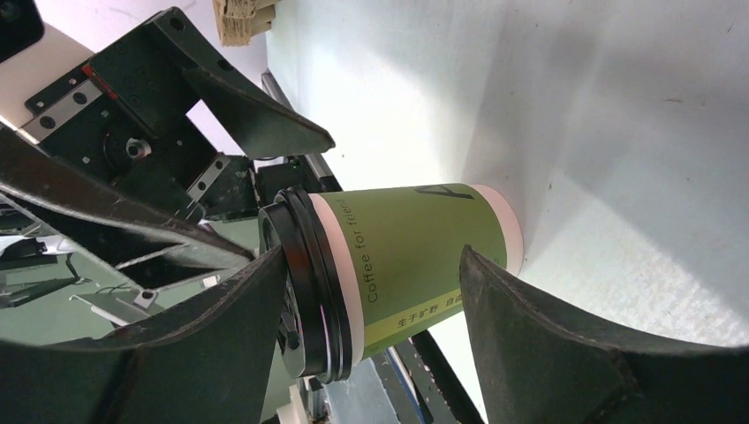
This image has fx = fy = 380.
**Let me know the depth of the green cup at column 373, row 242.**
150 mm

